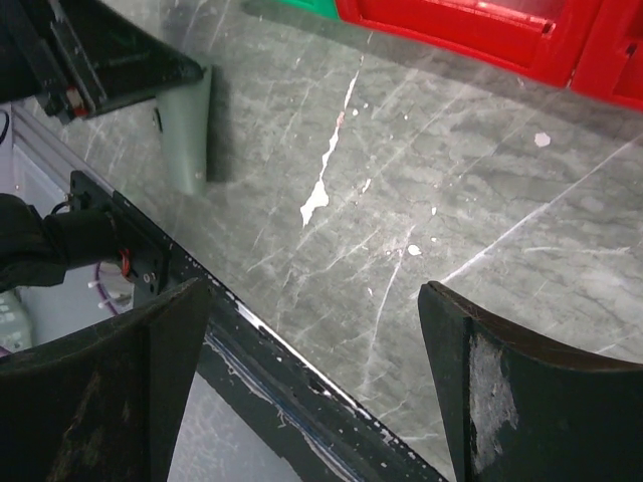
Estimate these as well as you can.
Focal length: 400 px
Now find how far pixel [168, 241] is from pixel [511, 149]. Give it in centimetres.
34 cm
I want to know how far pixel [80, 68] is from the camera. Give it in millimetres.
236 mm
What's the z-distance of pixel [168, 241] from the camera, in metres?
0.41 m
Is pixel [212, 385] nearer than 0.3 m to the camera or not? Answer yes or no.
no
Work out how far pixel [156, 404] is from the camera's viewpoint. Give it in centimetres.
11 cm
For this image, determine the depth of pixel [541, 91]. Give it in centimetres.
19 cm
